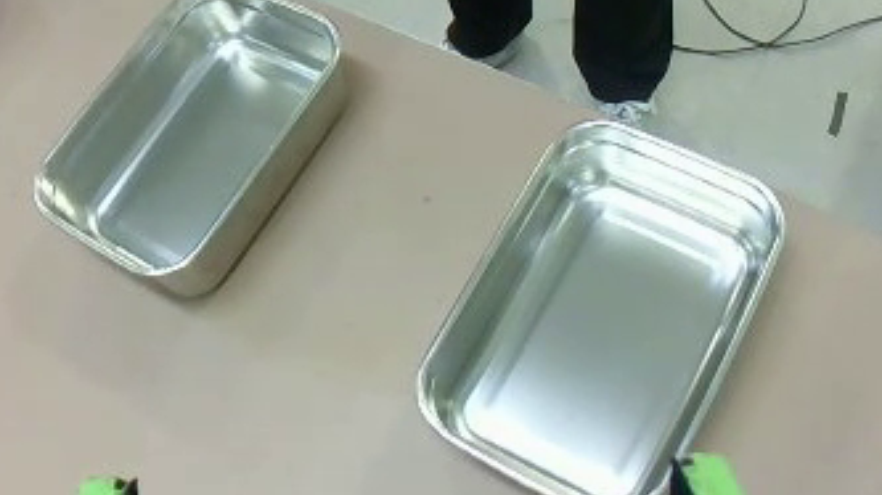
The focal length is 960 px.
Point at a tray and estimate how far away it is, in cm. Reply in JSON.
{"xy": [576, 366], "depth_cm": 49.0}
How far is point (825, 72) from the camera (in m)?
1.510
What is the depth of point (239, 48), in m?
0.617
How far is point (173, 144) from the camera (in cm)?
60.6
